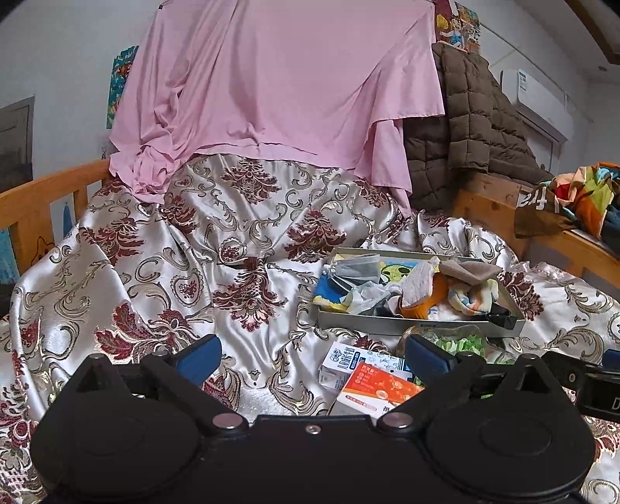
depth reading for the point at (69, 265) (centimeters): 34.1
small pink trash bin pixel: not visible
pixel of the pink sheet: (279, 85)
